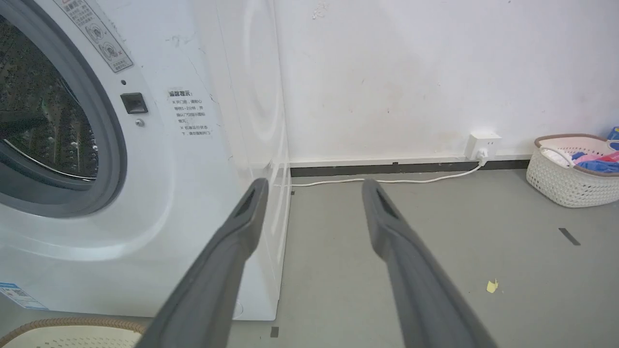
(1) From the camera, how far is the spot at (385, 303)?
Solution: 53.2 cm
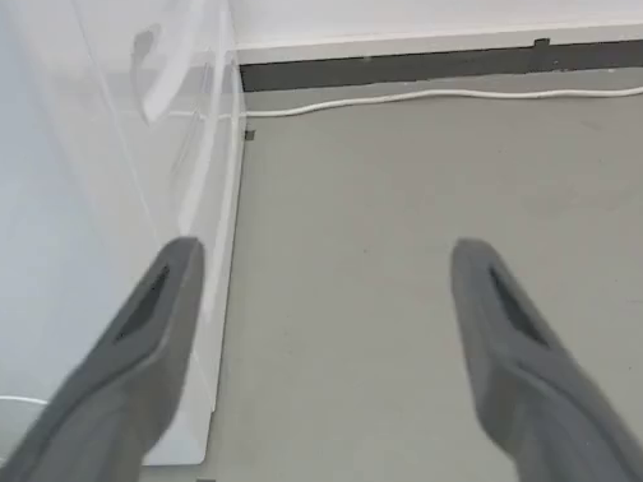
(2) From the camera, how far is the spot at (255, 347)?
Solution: 58.5 cm
